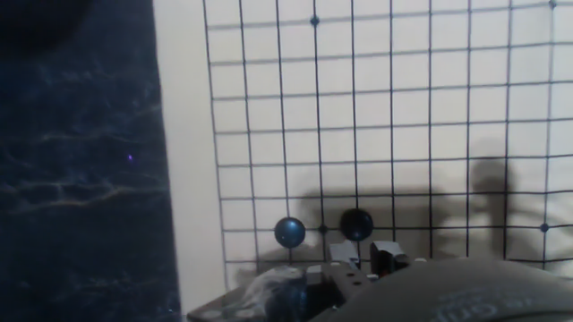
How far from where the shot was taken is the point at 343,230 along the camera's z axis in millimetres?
278

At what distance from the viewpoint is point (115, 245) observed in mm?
296

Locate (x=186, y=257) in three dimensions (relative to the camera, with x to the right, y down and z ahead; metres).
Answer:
(-0.076, 0.067, 0.293)

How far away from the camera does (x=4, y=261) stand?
0.307m

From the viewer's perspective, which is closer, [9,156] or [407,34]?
[407,34]

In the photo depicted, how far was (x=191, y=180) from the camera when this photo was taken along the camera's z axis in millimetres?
284

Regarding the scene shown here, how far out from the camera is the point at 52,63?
0.921ft

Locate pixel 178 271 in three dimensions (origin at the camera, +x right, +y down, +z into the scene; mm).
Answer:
(-83, 78, 295)

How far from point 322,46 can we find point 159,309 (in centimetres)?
22.1

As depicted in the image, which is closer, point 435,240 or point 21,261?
point 435,240

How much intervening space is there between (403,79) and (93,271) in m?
0.259

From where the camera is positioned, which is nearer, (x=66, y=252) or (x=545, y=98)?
(x=545, y=98)

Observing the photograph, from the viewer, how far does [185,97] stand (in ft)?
0.903

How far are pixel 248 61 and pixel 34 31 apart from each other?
0.493 feet

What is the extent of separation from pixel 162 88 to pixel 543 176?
25.6cm

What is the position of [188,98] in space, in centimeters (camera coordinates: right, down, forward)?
(-7.1, -4.4, 27.5)

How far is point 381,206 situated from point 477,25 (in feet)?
0.419

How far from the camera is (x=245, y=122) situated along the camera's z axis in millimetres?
274

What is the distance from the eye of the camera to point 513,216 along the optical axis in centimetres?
26.6

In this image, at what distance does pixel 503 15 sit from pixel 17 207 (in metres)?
0.357

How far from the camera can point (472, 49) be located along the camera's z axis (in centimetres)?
25.3

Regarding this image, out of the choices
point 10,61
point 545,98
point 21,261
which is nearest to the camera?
point 545,98

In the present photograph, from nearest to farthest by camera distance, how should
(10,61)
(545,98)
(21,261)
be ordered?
(545,98) < (10,61) < (21,261)
